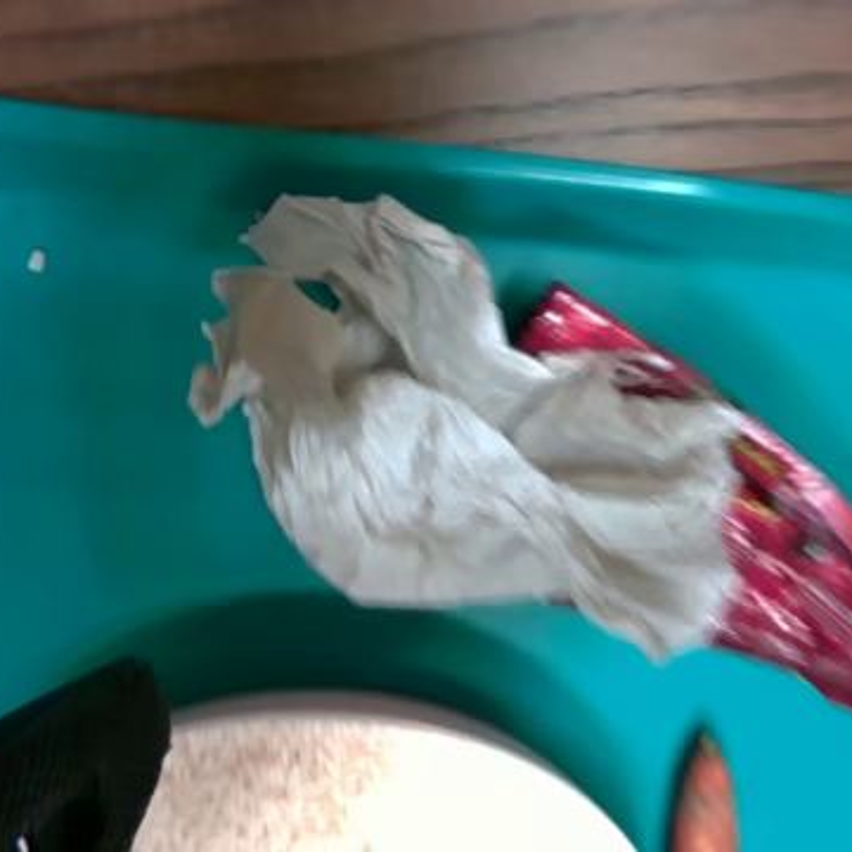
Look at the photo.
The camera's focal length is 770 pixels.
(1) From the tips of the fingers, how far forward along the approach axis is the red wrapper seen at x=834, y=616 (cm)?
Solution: 5.8
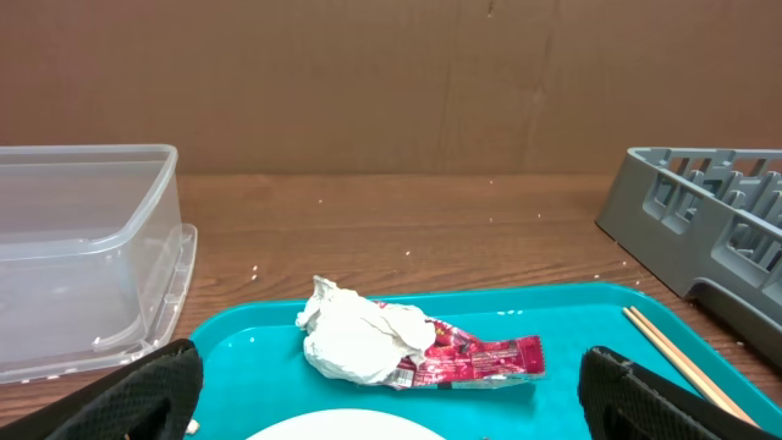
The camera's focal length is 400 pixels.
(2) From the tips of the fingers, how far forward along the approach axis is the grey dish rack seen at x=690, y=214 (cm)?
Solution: 30.1
